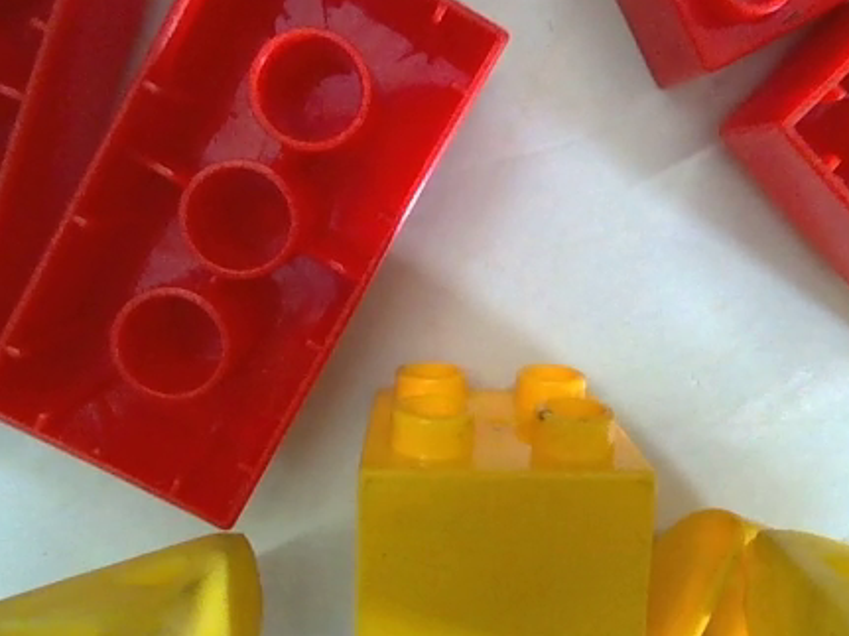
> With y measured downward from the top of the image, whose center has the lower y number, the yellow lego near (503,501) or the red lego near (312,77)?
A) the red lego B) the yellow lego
A) the red lego
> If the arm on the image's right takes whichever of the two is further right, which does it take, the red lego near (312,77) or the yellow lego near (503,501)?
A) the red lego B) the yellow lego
B) the yellow lego
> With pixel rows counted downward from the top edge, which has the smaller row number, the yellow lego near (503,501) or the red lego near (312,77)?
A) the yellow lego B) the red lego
B) the red lego
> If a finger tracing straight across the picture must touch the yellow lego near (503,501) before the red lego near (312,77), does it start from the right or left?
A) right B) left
A) right
